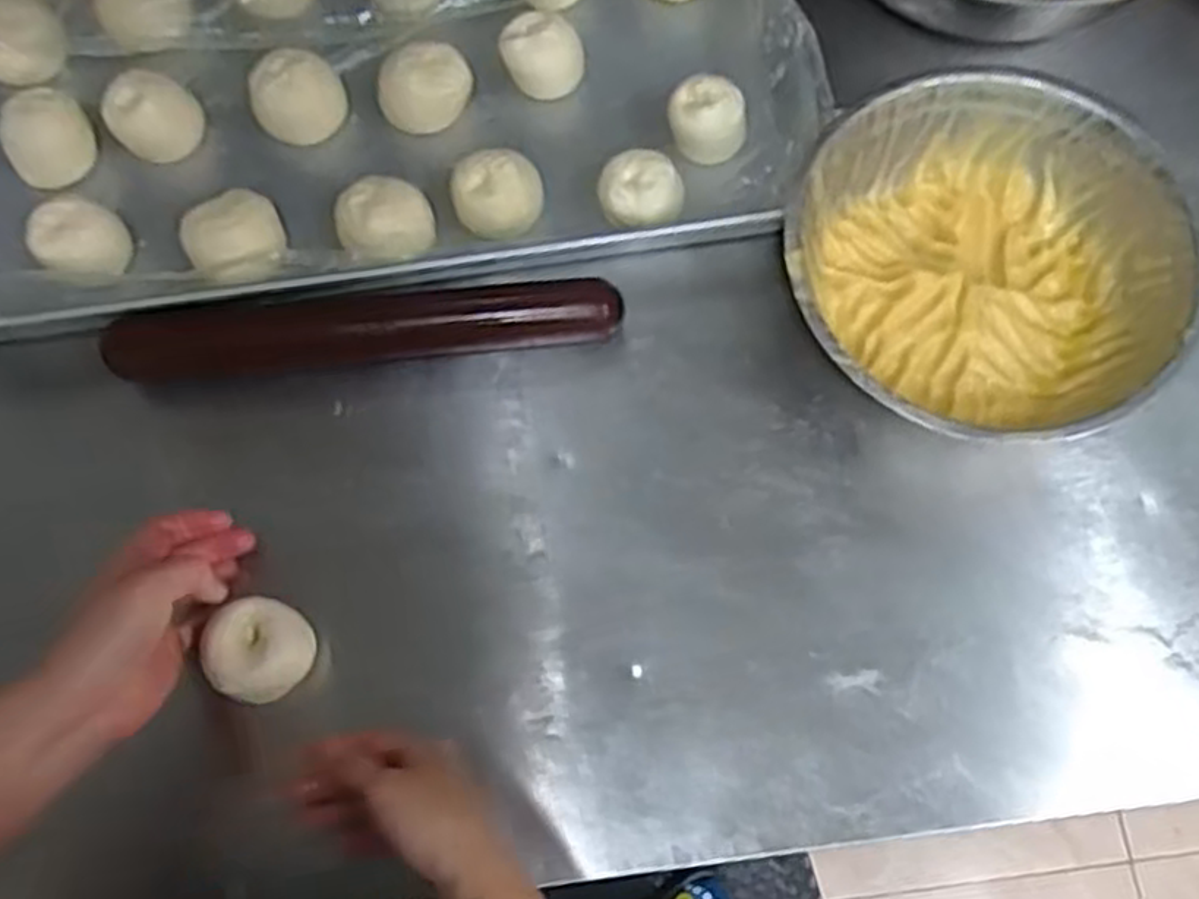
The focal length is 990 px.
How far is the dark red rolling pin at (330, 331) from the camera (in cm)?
64.2
